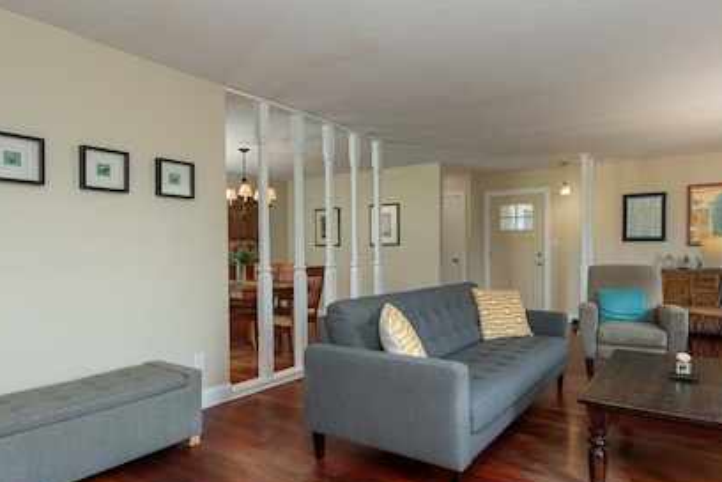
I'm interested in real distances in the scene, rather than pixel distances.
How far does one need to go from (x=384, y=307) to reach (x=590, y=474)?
1257 mm

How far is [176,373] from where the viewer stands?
275 cm

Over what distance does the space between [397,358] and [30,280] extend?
6.37ft

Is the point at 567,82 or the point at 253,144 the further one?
the point at 253,144

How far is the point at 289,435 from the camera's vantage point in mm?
2844

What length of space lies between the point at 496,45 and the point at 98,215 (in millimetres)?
2458

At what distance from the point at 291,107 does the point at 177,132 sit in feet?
3.28

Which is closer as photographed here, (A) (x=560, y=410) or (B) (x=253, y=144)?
(A) (x=560, y=410)

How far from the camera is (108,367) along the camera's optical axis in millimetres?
2915

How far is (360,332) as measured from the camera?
2.49 meters

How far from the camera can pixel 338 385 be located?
7.66 feet

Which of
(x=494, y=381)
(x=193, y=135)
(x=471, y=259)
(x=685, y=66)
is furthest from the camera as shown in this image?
(x=471, y=259)

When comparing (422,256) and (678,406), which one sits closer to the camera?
(678,406)

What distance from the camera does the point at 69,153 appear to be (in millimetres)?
2792

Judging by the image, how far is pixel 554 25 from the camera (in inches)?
94.3

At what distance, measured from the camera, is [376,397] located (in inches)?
86.4

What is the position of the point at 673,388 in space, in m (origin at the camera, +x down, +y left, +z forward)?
(0.70, -1.49, 2.09)

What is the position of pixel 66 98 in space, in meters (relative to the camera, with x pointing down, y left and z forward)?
(-0.76, 1.57, 2.79)

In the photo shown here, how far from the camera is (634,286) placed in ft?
13.1

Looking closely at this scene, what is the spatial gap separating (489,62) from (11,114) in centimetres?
259

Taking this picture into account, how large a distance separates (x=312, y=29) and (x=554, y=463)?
8.36 ft

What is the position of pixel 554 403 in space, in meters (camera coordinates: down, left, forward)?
(1.13, -1.36, 3.14)

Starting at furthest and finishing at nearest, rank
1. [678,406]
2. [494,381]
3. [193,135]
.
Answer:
[193,135] > [494,381] > [678,406]
